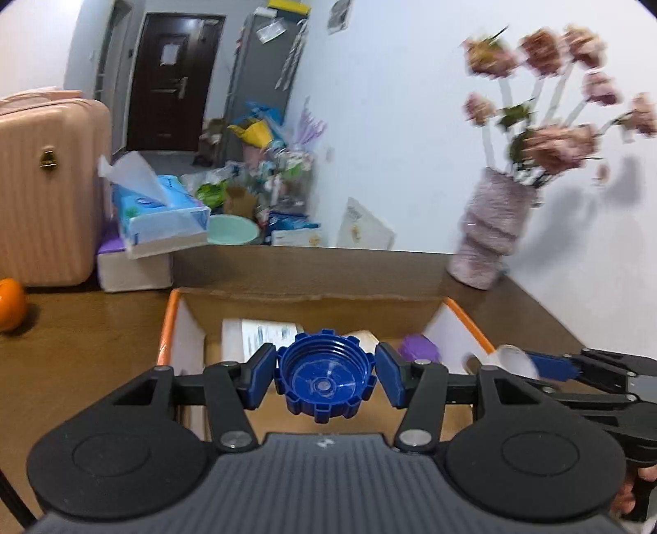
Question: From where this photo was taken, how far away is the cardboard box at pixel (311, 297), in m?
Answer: 0.312 meters

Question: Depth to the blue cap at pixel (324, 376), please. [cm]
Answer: 14.4 centimeters

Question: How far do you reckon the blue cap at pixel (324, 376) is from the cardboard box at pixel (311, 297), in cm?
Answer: 17.0 centimeters

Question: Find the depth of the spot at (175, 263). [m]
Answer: 0.408 meters

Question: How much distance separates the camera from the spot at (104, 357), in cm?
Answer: 24.4 centimeters

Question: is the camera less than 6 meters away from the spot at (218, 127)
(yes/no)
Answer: Yes

